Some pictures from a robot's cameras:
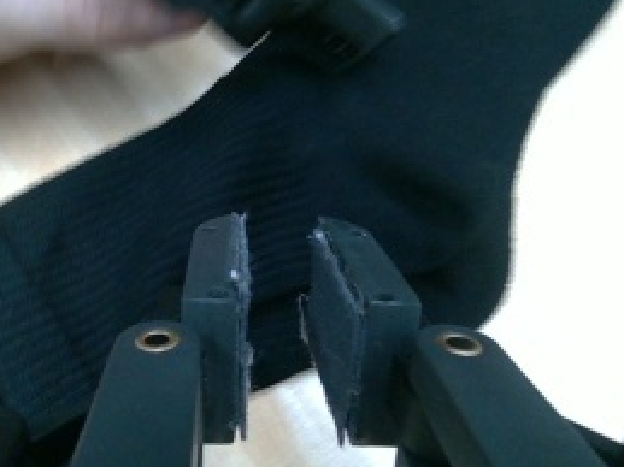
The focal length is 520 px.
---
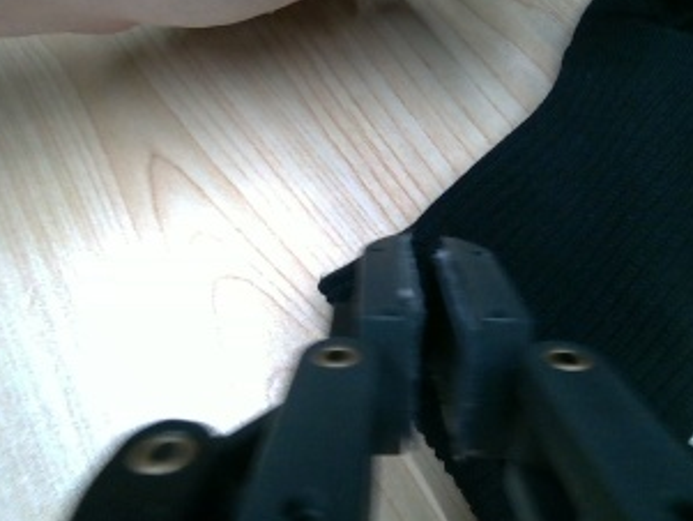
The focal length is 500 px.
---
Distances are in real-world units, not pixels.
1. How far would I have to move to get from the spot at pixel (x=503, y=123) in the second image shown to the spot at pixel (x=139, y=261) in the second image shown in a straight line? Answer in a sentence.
A straight line from the spot at pixel (x=503, y=123) in the second image shown to the spot at pixel (x=139, y=261) in the second image shown would be 4.3 inches long.
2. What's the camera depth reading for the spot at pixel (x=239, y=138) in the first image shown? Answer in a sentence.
As far as I can tell, the spot at pixel (x=239, y=138) in the first image shown is 6.1 inches from the camera.
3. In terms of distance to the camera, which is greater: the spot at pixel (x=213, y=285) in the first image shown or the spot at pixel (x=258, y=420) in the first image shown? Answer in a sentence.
Looking at the spot at pixel (x=213, y=285) in the first image shown and the spot at pixel (x=258, y=420) in the first image shown, the one further back is the spot at pixel (x=258, y=420) in the first image shown.
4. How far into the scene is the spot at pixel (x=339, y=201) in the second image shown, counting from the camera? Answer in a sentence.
Relative to the camera, the spot at pixel (x=339, y=201) in the second image shown sits at a depth of 5.4 inches.
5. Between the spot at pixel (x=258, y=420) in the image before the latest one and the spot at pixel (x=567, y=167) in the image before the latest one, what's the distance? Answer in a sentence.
The spot at pixel (x=567, y=167) in the image before the latest one lies at a distance from the spot at pixel (x=258, y=420) in the image before the latest one of about 4.9 inches.
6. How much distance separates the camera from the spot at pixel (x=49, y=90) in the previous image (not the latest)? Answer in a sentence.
The camera sees the spot at pixel (x=49, y=90) in the previous image (not the latest) at a depth of 6.5 inches.
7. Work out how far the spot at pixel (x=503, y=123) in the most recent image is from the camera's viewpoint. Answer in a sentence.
The range from the camera to the spot at pixel (x=503, y=123) in the most recent image is 5.7 inches.
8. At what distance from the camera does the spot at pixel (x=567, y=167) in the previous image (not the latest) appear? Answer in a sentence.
Measured from the camera, the spot at pixel (x=567, y=167) in the previous image (not the latest) is 7.0 inches away.
